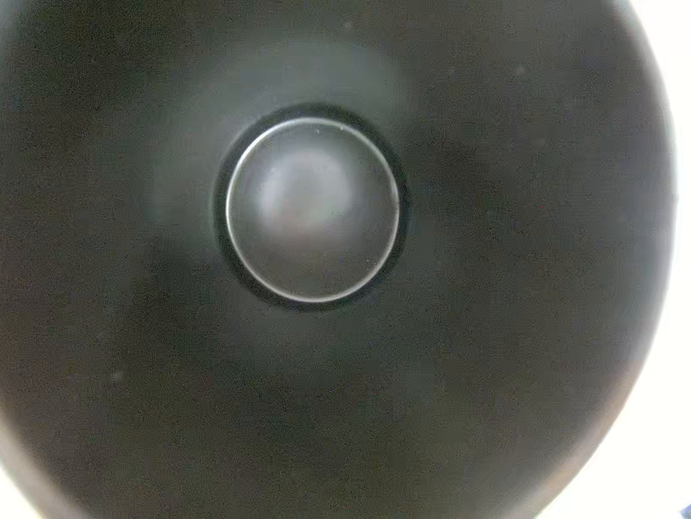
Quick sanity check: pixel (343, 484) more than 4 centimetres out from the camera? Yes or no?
yes
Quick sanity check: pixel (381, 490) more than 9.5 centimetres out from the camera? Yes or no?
no
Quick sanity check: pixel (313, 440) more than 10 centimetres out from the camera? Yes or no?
no
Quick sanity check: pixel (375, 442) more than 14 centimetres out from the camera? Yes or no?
no
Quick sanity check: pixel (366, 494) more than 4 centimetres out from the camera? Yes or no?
yes
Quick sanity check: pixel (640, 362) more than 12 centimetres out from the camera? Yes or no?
no
